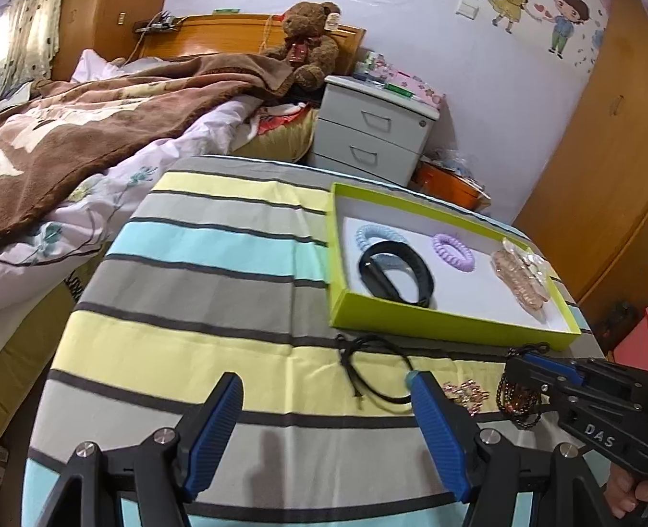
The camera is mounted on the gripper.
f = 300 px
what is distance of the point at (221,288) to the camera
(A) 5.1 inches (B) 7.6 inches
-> B
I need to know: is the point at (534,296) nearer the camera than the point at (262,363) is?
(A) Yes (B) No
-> B
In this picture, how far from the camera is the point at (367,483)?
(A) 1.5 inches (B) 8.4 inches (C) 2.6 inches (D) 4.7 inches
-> D
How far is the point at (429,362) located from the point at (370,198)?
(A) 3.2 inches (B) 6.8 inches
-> B
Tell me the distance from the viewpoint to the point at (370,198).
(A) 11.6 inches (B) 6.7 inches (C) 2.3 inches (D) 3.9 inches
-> A
